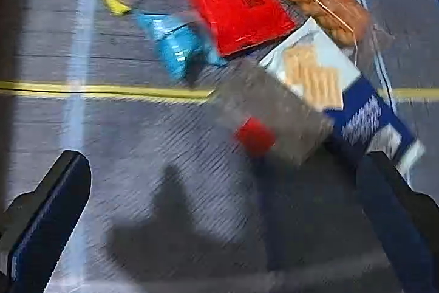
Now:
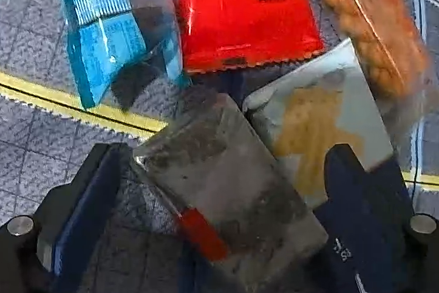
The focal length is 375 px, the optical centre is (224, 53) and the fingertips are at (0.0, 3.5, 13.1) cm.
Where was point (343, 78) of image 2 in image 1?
[312, 38]
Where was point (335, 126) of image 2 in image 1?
[317, 65]
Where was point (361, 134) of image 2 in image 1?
[335, 68]
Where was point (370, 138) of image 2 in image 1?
[342, 70]
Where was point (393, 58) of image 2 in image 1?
[343, 20]
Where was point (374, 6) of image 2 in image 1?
out of view
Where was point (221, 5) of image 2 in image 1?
[229, 17]
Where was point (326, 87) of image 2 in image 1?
[303, 44]
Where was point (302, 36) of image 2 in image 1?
[281, 22]
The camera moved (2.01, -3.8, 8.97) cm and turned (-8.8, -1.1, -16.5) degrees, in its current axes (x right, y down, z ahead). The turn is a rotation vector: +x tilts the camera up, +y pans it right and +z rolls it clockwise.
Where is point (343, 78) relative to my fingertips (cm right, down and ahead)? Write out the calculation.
In image 1: (312, 38)
Lens distortion: small
With the camera's turn undone = (312, 38) rotated by (8.8, 1.1, 16.5) degrees = (330, 7)
Parallax in y = 7 − 78 = -71 px
Pixels from centre = 7 − 53 = -46 px
Depth = (focal length × move down − pixels from centre × move ahead) / parallax = (375 × (-3.8) − (-46) × 8.97) / (-71) = (-1425 − (-412.62)) / (-71) = -1012.38 / (-71) = 14.3 cm
Right of the camera ≈ 4.7 cm
Down from the camera ≈ 1.0 cm
Offset = (right, down, depth) − fingertips = (4.7, 1.0, 14.3) − (0.0, 3.5, 13.1) = (4.7, -2.5, 1.2) cm
Between the fingers? no
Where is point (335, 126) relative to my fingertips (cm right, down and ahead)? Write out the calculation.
In image 1: (317, 65)
Lens distortion: small
With the camera's turn undone = (317, 65) rotated by (8.8, 1.1, 16.5) degrees = (326, 35)
Parallax in y = 35 − 126 = -91 px
Pixels from centre = 35 − 53 = -18 px
Depth = (focal length × move down − pixels from centre × move ahead) / parallax = (375 × (-3.8) − (-18) × 8.97) / (-91) = (-1425 − (-161.46)) / (-91) = -1263.54 / (-91) = 13.9 cm
Right of the camera ≈ 4.3 cm
Down from the camera ≈ 2.8 cm
Offset = (right, down, depth) − fingertips = (4.3, 2.8, 13.9) − (0.0, 3.5, 13.1) = (4.3, -0.7, 0.8) cm
Between the fingers? maybe
